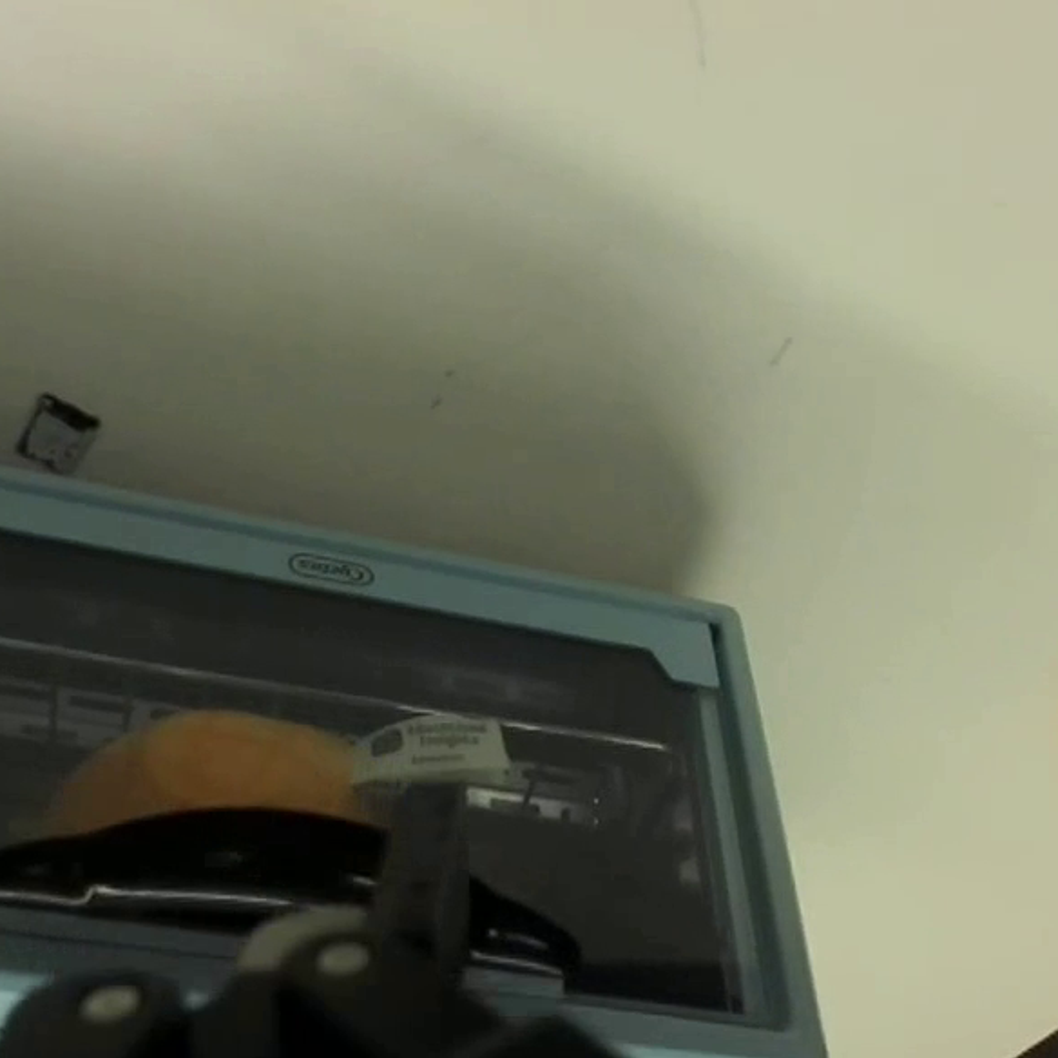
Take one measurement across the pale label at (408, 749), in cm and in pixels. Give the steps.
Actual size ≈ 3.9 cm
Endpoints: (355, 751), (503, 747)
Size in pixels = sqrt((503 - 355)^2 + (751 - 747)^2) = 148 px
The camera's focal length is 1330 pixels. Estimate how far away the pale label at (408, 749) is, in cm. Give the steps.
Distance from the camera = focal length * actual size / size in pixels = 1330 * 3.9 / 148 = 35.0 cm
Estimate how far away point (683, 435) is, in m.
0.420
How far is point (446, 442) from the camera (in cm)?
41.9
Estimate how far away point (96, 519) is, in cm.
37.9
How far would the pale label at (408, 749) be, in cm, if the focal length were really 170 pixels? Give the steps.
Distance from the camera = focal length * actual size / size in pixels = 170 * 3.9 / 148 = 4.5 cm
